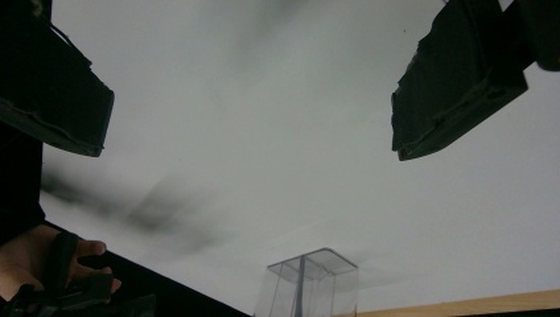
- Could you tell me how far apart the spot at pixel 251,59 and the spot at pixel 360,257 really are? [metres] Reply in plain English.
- 0.265 m
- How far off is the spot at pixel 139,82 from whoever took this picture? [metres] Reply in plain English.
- Around 0.223 m.
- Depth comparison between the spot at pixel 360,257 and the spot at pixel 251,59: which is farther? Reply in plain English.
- It would be the spot at pixel 360,257.
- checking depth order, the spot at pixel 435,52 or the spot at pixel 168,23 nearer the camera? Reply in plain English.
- Going with the spot at pixel 435,52.
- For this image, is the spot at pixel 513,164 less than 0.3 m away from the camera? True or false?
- true
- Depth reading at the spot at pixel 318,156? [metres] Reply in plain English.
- It's 0.236 m away.
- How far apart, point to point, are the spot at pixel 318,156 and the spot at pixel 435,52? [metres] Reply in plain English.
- Straight line: 0.171 m.
